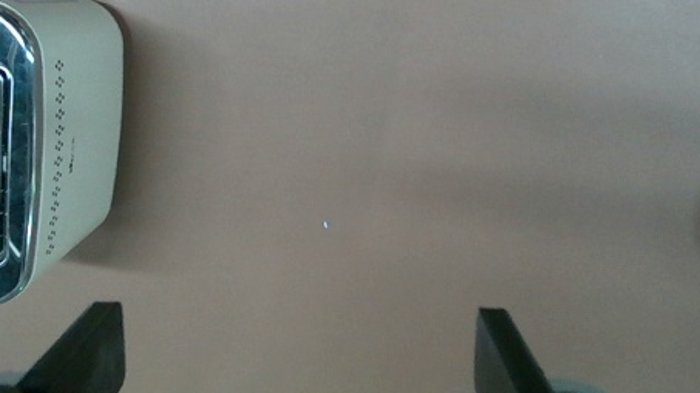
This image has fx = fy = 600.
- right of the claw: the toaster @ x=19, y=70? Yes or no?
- No
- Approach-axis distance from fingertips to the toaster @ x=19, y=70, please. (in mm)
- 283mm
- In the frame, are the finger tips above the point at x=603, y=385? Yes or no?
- Yes
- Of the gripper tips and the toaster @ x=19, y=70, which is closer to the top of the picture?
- The toaster @ x=19, y=70
